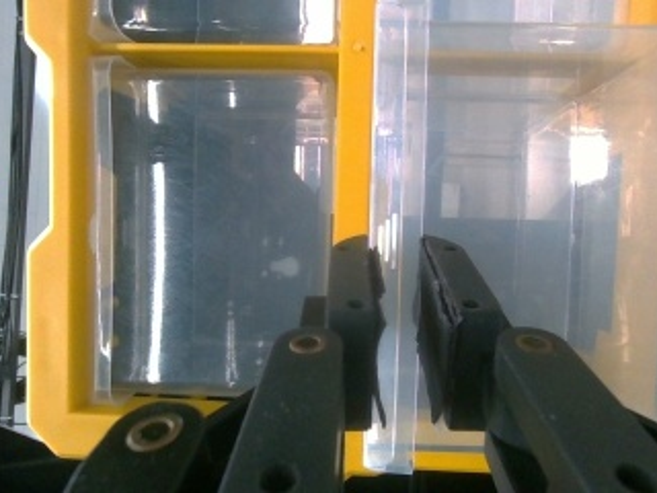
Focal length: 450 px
Is the point at [171, 391] or the point at [21, 169] the nearer one? Answer in a sentence.
Between the point at [21, 169] and the point at [171, 391], the nearer to the camera turns out to be the point at [171, 391].
Let me know the depth of the point at [491, 241]. Answer in a sentence.
Along the camera's viewing axis, the point at [491, 241] is 0.153 metres out.
distance from camera to the point at [194, 179]? Answer in a sentence.
The distance from the camera to the point at [194, 179] is 0.156 metres.
